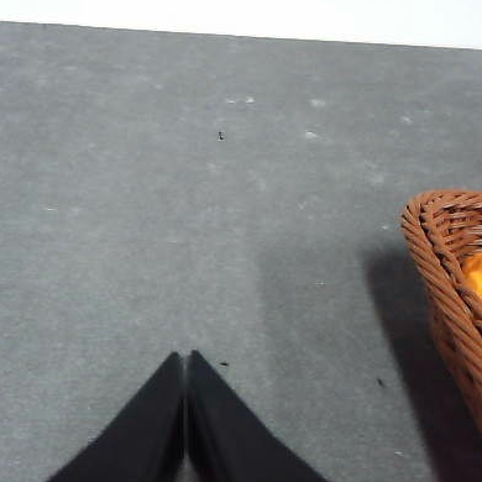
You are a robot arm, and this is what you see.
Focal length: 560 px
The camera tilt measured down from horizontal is 36°.
